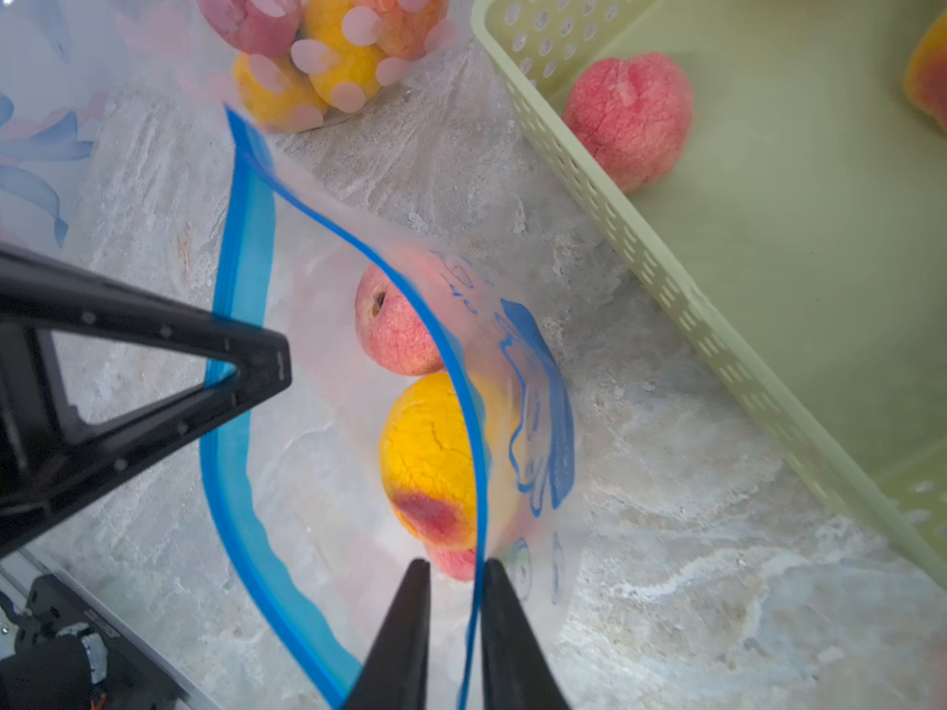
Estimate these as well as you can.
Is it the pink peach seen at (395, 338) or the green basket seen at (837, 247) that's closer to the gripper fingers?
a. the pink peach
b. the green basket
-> a
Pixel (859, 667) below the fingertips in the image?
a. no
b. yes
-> b
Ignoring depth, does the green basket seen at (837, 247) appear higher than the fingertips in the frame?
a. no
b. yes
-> b
